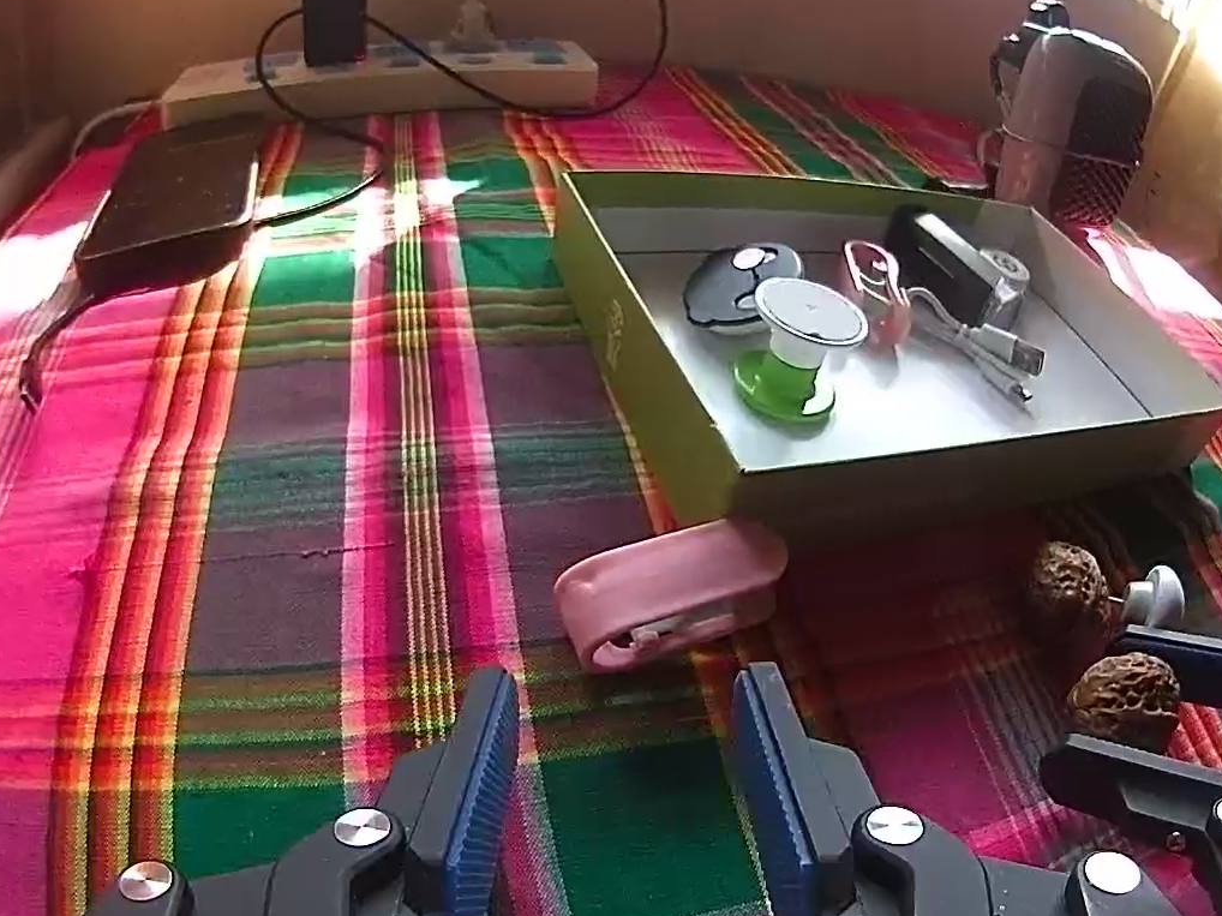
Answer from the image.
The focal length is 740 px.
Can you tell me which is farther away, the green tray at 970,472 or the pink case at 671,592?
the green tray
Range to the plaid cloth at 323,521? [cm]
17.0 centimeters
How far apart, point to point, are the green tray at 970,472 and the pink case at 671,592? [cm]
9.1 centimeters
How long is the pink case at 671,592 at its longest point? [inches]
1.9 inches
